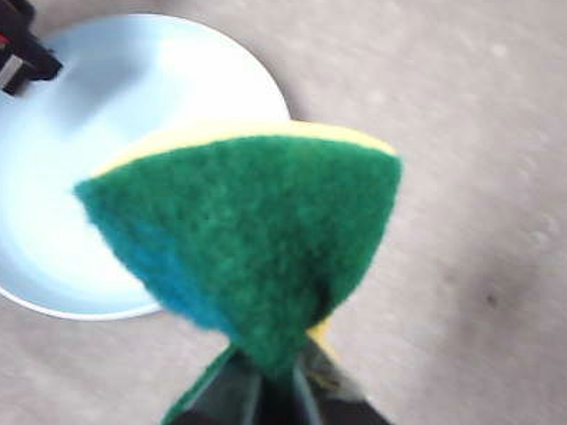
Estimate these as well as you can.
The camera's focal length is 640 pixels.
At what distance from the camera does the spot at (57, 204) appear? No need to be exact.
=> Roughly 0.38m from the viewpoint.
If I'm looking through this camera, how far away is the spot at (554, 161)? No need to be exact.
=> Estimated at 0.38m.
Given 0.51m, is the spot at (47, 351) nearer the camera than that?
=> yes
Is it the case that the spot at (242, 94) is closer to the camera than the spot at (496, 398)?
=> no
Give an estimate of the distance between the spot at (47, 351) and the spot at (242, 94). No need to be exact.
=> I'd say 0.19m.
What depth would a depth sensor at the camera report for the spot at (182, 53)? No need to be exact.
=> Depth: 0.42m.
